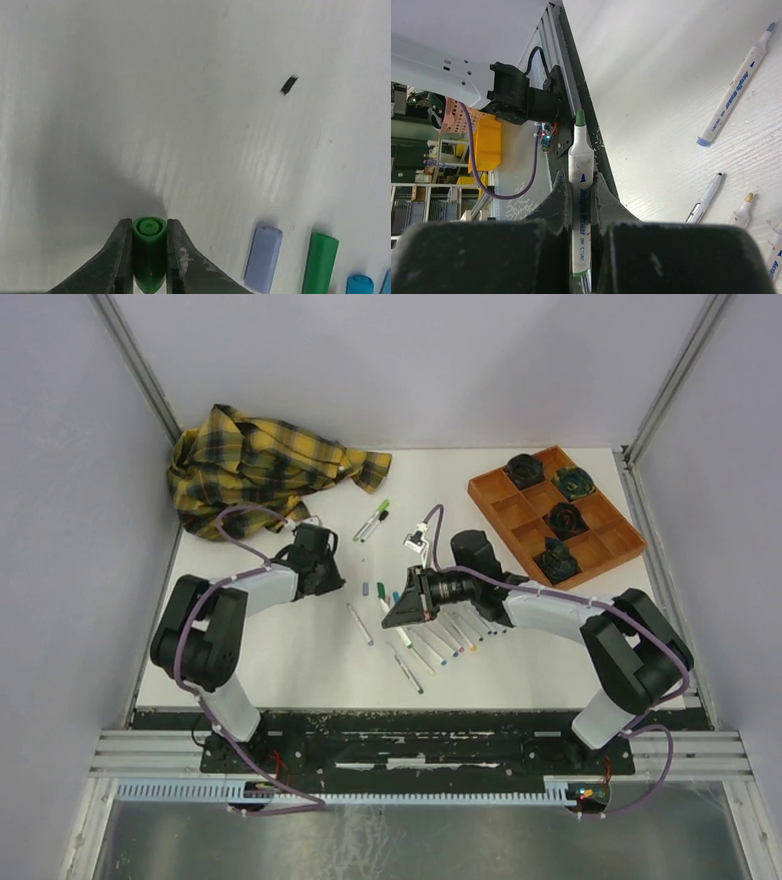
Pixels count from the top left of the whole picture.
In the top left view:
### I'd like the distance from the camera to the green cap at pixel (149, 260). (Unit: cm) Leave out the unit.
12.9

